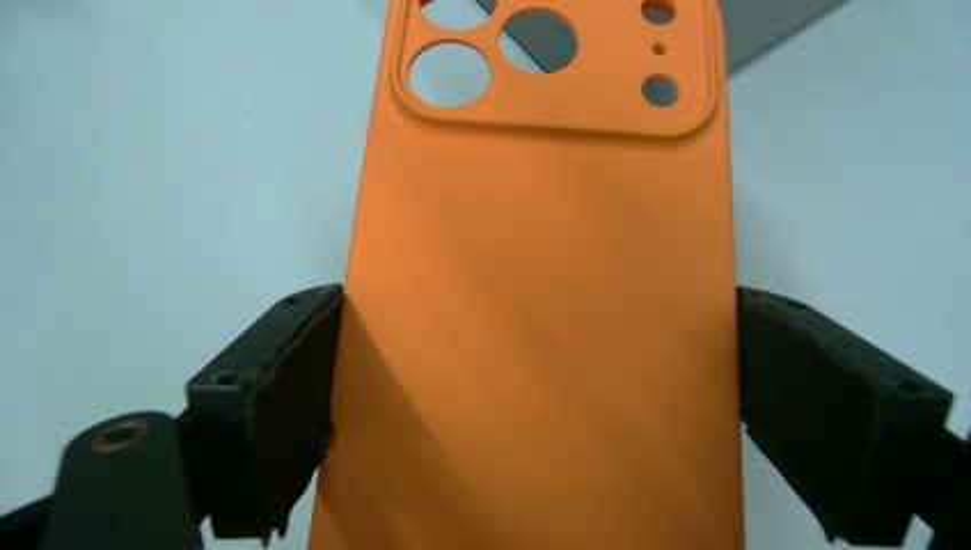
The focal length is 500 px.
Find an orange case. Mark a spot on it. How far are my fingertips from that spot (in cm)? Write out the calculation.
Where the fingertips would meet: at (524, 303), depth ≈ 11.2 cm
Orange case: at (537, 376), depth ≈ 7.9 cm
Ahead = object depth − fingertip depth = 7.9 − 11.2 = -3.3 cm
Right of the fingertips ≈ -0.1 cm
Down from the fingertips ≈ 1.0 cm
Straight-line distance = √(ahead² + right² + down²) = √((-3.3)² + (-0.1)² + 1.0²) = 3.4 cm
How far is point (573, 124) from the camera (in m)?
0.086
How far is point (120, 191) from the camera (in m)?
0.181
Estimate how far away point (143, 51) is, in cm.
20.5
